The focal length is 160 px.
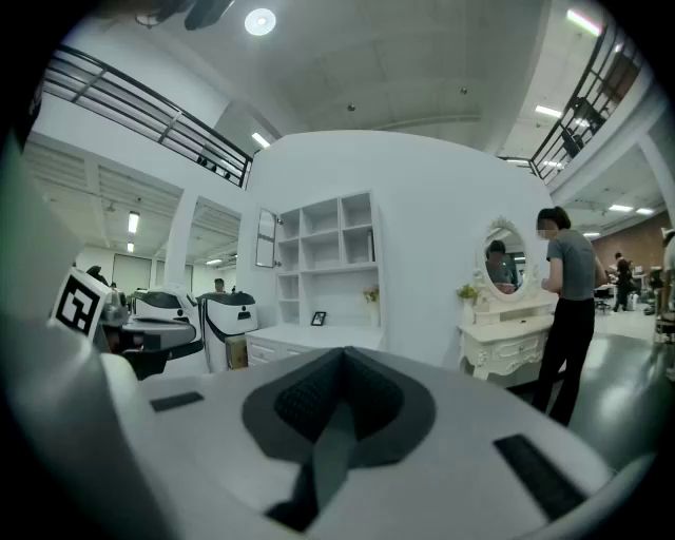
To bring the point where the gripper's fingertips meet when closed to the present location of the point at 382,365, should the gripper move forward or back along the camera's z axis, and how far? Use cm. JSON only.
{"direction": "back", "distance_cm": 2.7}

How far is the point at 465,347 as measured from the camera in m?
0.929

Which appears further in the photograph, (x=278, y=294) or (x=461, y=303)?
(x=278, y=294)

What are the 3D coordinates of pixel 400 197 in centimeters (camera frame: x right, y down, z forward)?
(54.5, -68.0, 138.4)

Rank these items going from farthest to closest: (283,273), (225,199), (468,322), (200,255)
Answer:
(200,255) → (225,199) → (283,273) → (468,322)

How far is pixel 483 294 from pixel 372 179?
1464mm

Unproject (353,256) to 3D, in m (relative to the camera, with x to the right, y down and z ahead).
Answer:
(0.105, -0.119, 1.480)

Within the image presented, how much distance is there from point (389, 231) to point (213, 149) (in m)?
3.153

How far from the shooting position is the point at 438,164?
127.9cm

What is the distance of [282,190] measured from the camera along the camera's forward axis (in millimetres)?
1983

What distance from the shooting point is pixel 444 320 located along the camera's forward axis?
3.723 ft

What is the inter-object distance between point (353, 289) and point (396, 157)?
1455mm

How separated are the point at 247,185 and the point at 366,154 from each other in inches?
83.98

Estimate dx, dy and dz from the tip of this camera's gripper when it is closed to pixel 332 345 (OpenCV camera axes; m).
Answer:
(-0.053, 0.406, 0.801)

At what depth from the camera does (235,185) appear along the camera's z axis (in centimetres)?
214.4

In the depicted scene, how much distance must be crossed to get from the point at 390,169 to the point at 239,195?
2.357 meters

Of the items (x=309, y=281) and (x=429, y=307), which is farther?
(x=309, y=281)

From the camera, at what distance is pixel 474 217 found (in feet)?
3.686

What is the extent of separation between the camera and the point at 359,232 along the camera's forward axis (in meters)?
1.349

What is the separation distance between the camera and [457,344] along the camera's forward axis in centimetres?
106.8

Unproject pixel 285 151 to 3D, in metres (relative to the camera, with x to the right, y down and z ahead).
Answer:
(-0.919, -1.896, 2.127)

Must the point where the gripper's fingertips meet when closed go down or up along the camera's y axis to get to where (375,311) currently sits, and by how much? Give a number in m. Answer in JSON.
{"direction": "down", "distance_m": 0.295}

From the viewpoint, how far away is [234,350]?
1095 millimetres

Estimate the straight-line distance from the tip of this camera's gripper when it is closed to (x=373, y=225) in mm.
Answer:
1194

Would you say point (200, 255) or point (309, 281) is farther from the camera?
point (200, 255)

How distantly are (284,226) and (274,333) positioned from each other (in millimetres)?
1104

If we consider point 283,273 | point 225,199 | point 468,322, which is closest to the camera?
point 468,322
